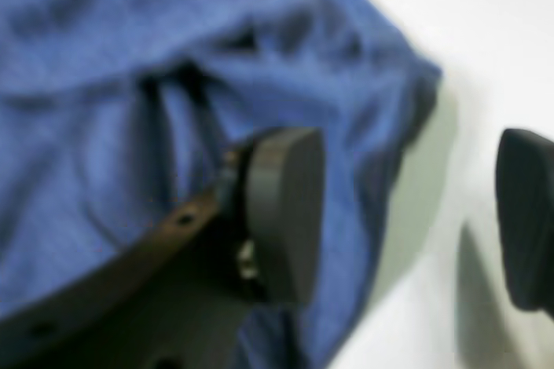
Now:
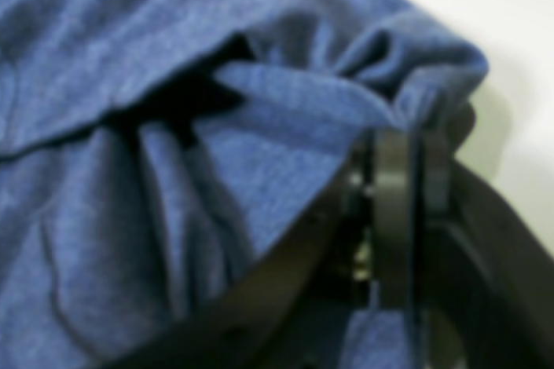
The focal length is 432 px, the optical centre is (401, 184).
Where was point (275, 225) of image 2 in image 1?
hidden
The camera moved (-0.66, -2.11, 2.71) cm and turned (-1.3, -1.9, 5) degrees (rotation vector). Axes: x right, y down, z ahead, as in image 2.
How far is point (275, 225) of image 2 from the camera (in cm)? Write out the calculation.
In image 1: hidden, so can't triangulate
Depth by eye ≈ 12.0 cm
